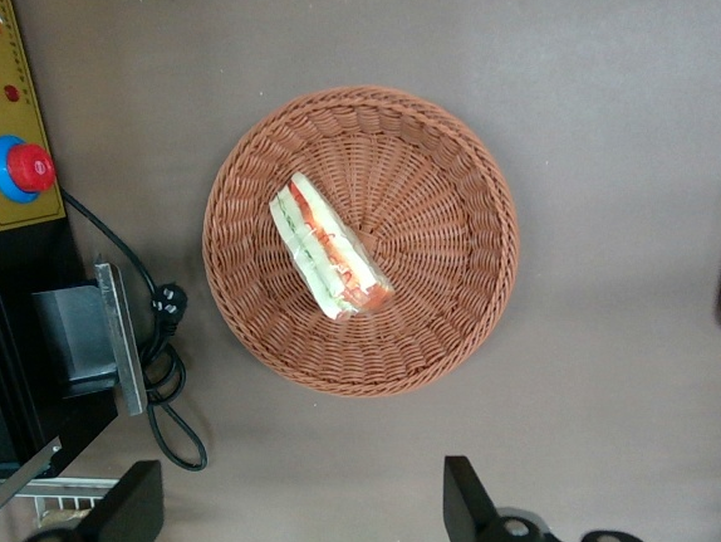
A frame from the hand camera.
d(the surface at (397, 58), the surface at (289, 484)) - 46.4 cm.
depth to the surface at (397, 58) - 44.6 cm.
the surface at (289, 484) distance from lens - 55.1 cm.
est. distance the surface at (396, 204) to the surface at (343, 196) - 5.1 cm.
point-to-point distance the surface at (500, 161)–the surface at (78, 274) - 43.5 cm.
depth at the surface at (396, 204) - 47.0 cm.
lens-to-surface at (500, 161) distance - 46.0 cm.
